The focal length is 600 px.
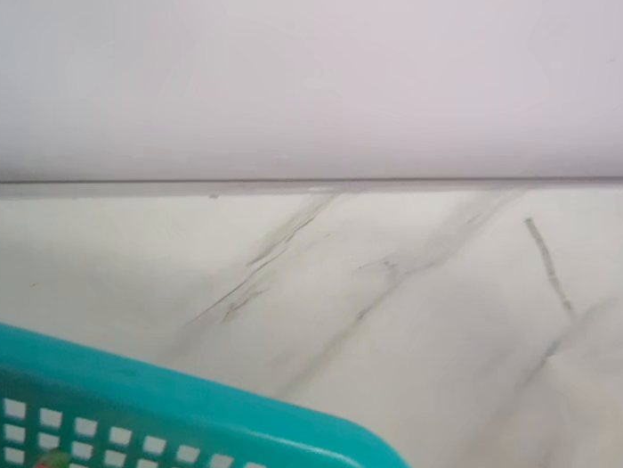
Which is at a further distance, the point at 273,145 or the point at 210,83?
the point at 273,145

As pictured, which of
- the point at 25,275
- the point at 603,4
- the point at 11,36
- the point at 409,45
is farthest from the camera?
the point at 603,4

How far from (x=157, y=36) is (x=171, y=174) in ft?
0.29

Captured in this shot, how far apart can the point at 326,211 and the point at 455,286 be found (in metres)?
0.09

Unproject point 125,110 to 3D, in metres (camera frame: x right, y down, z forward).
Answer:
(-0.097, -0.057, 0.306)

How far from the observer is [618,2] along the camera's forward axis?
35.8cm

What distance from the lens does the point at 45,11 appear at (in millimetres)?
252

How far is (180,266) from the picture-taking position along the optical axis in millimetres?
310

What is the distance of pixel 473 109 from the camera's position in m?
0.39

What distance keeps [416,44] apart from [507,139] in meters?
0.13

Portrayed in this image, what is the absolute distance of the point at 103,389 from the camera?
16.0cm

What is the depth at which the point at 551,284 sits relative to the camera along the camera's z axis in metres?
0.40

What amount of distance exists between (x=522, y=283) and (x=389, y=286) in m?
0.10

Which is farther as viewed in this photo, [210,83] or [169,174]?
[169,174]

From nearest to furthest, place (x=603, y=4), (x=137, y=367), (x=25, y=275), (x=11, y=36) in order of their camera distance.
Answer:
(x=137, y=367) → (x=11, y=36) → (x=25, y=275) → (x=603, y=4)

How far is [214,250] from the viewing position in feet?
1.06

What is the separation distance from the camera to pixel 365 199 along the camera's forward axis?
0.38 metres

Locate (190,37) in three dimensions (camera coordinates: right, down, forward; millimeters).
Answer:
(-58, -83, 285)

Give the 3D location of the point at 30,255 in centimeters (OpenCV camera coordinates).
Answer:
(-14.1, 1.0, 28.5)

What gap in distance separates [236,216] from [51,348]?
187 millimetres

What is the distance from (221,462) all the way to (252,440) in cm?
1.8

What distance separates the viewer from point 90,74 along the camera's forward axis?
28.2cm
